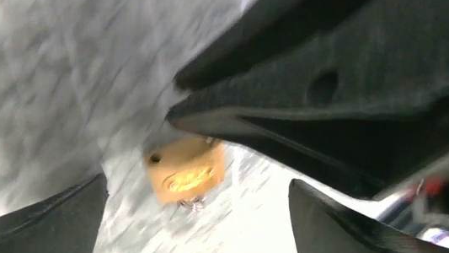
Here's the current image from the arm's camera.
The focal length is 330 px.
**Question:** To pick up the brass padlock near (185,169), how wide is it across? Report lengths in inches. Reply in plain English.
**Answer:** roughly 1.5 inches

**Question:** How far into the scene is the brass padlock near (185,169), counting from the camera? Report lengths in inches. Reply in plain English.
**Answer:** It's roughly 6.3 inches from the lens.

